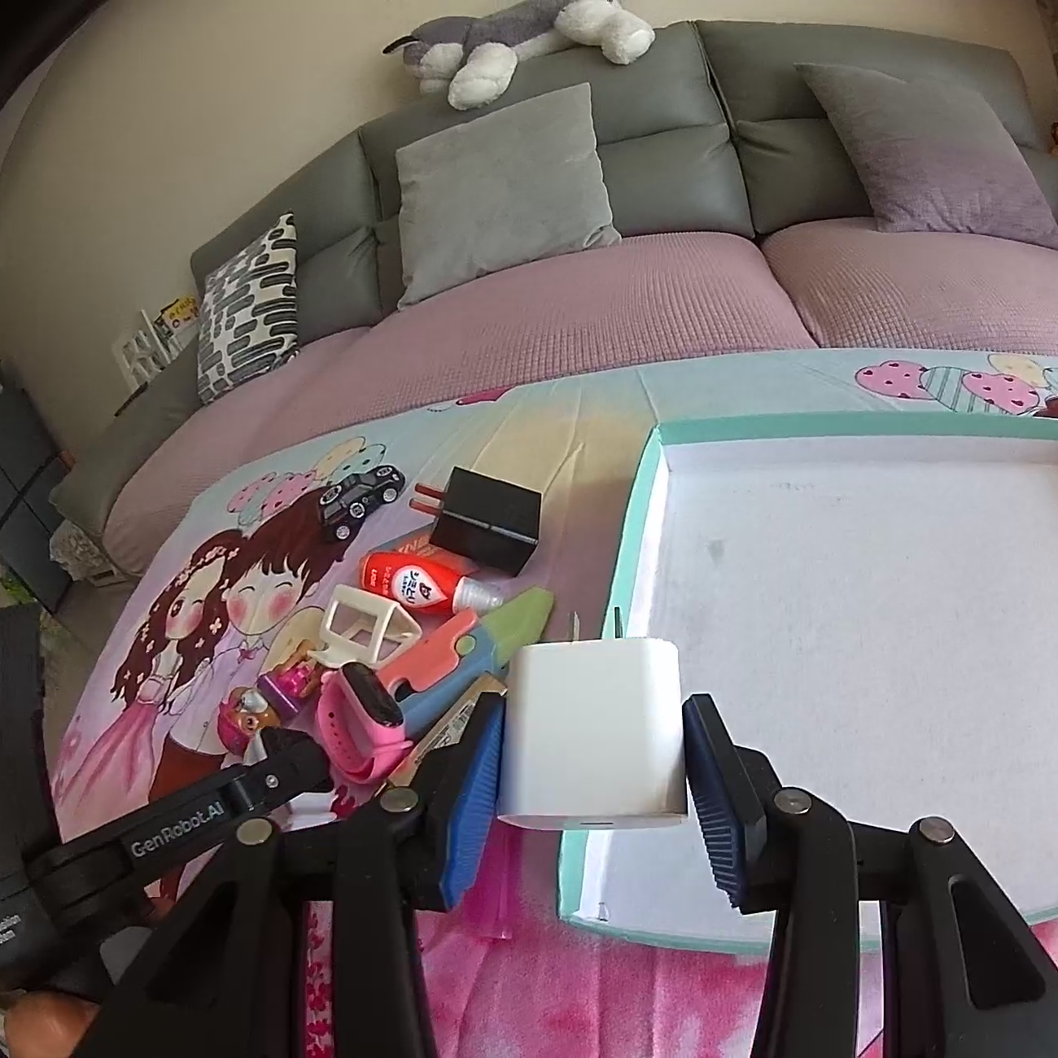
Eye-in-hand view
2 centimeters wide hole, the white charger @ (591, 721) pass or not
No.

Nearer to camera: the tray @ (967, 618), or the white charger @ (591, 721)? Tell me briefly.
The nearer one is the white charger.

